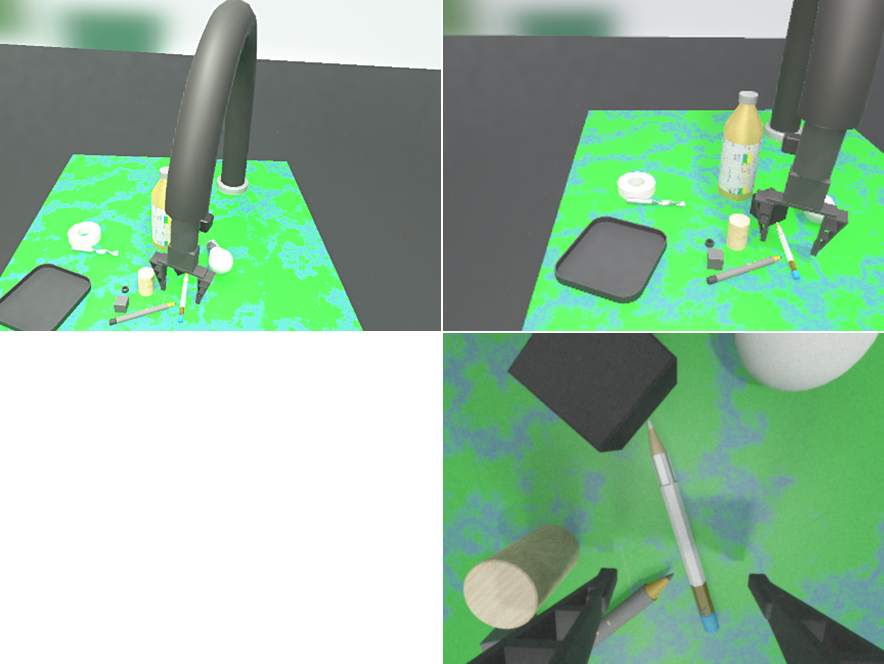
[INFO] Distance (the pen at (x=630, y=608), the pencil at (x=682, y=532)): 5.2 centimeters.
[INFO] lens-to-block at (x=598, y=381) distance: 9.1 centimeters.
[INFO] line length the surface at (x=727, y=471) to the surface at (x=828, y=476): 5.1 centimeters.
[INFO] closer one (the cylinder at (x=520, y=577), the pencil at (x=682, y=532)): The cylinder.
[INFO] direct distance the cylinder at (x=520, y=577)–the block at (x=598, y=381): 7.8 centimeters.
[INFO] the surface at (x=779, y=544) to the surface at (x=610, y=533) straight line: 9.2 centimeters.
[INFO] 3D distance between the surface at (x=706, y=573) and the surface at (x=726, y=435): 7.6 centimeters.
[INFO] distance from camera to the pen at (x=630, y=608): 14.4 centimeters.
